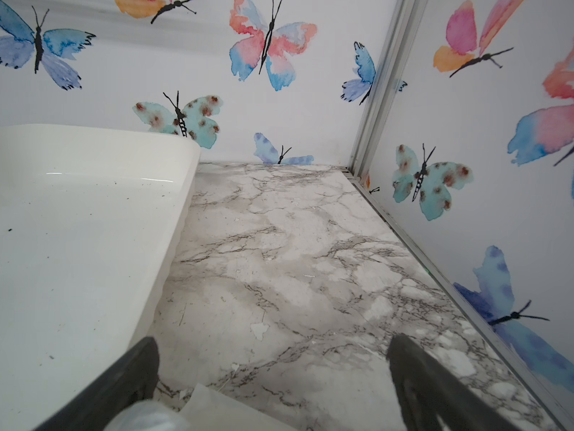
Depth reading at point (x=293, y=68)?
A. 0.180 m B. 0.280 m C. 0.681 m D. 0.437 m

D

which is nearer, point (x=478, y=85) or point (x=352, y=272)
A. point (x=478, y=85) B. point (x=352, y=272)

B

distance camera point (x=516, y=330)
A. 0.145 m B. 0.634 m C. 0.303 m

C

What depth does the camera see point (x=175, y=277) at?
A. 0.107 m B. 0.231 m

B

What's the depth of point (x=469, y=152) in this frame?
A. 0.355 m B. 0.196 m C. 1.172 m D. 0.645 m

A

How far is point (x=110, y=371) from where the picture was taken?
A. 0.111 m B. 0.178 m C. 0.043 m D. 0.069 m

D

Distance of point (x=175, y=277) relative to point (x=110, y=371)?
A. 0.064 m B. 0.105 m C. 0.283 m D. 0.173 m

D

